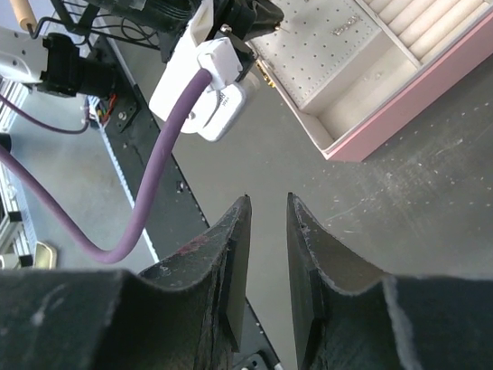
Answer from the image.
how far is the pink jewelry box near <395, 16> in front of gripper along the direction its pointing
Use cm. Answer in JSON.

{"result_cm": 19.2}

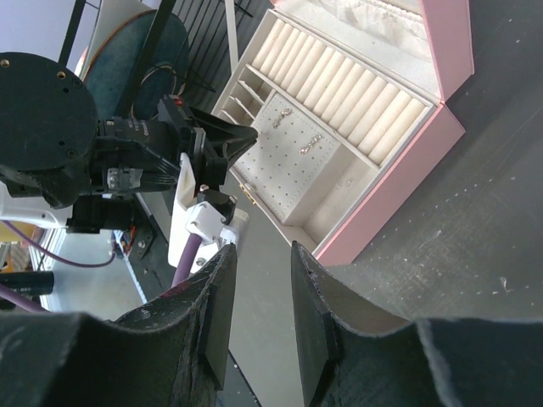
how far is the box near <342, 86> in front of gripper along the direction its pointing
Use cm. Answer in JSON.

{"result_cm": 20.4}

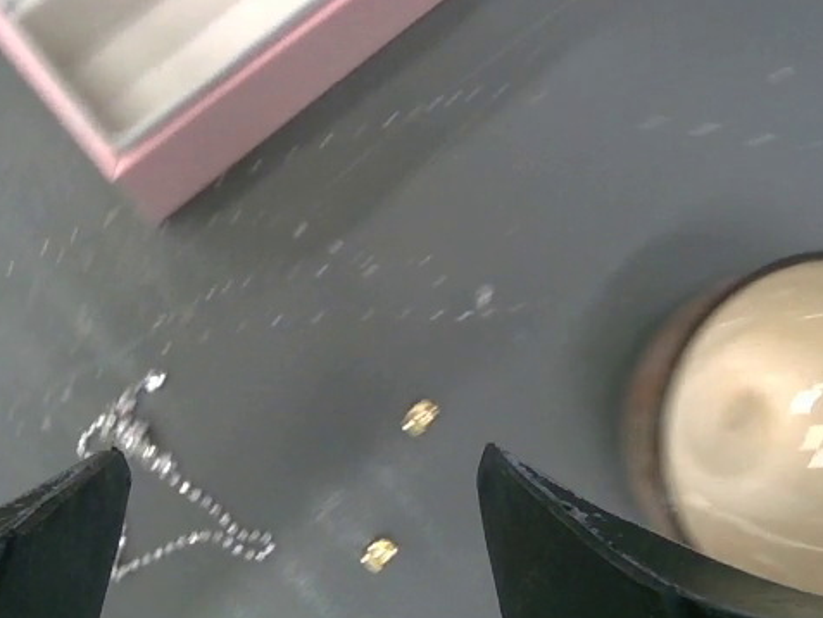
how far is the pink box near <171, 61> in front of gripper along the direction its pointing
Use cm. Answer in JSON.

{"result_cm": 15.0}

